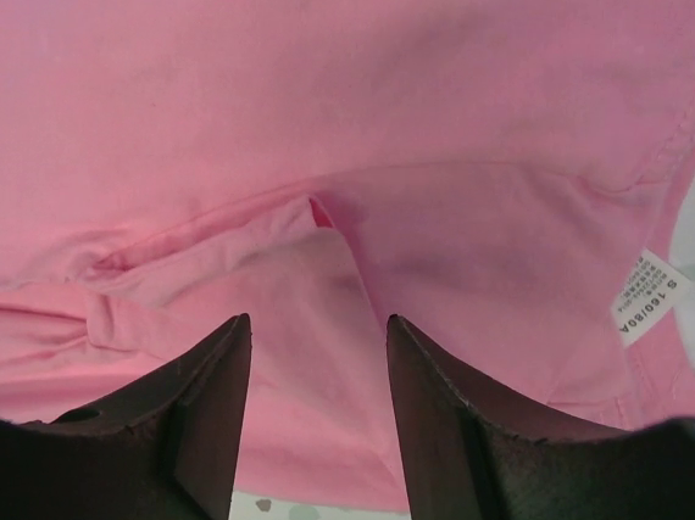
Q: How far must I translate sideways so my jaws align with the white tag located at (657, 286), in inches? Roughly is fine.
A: 4 inches to the right.
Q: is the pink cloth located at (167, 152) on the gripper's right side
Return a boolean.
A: False
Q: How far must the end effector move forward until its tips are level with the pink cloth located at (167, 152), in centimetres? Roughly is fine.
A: 6 centimetres.
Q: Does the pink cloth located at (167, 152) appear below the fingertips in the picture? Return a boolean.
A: False.
